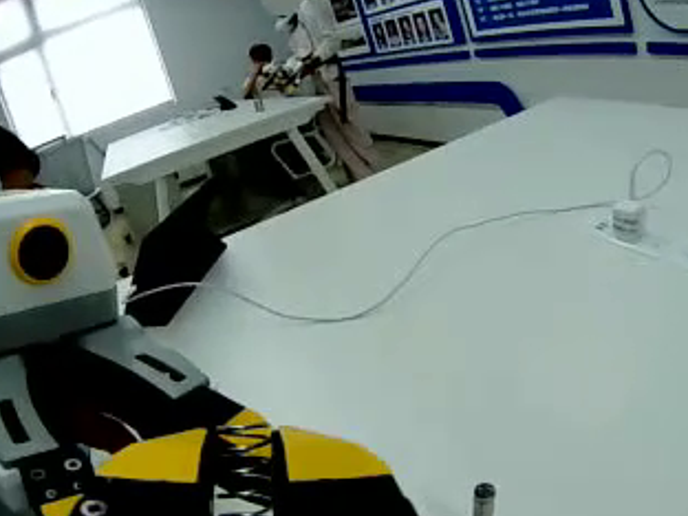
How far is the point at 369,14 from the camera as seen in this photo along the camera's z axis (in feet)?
11.241

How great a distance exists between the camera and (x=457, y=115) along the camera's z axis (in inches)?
125.41

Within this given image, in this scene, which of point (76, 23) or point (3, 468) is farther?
point (76, 23)

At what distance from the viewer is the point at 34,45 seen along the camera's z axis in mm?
3433

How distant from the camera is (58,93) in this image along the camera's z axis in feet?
12.107

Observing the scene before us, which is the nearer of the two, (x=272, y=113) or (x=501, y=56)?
(x=272, y=113)

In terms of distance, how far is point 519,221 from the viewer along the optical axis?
57.6 centimetres

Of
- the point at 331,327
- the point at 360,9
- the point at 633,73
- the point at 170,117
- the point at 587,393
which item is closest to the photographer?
the point at 587,393

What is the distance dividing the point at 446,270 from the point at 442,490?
11.28 inches

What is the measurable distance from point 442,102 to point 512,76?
783 mm

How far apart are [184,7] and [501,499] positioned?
15.969ft

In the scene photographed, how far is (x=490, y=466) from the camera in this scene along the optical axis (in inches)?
11.06

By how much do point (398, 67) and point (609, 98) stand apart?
6.178 ft

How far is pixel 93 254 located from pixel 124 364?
0.158ft

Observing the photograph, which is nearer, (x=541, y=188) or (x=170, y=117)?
(x=541, y=188)

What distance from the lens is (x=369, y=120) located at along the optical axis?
167.93 inches

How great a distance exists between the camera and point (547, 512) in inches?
9.23

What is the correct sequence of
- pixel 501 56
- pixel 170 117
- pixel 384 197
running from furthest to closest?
pixel 170 117 → pixel 501 56 → pixel 384 197

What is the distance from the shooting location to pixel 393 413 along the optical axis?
1.146 ft

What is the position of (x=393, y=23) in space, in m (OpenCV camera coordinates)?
(0.449, -1.769, 3.244)

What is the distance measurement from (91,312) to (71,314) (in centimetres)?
1.0

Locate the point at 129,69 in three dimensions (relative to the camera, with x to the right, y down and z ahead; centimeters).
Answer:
(-206.3, -185.6, 393.8)

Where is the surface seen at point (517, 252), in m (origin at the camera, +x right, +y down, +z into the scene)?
(0.201, -0.003, 0.512)
